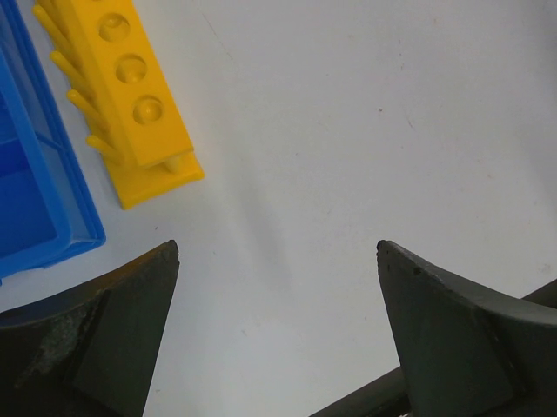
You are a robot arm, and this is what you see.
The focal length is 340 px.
> Which direction on screen, down or up, brings the blue tray located at x=63, y=229 to the yellow holed plastic tube rack located at x=103, y=52?
up
> To close up the space between the gripper and the yellow holed plastic tube rack located at x=103, y=52, which way should the gripper move sideways?
left
> Camera stays still; the blue tray located at x=63, y=229 moves. Right or left to be horizontally centred?
right
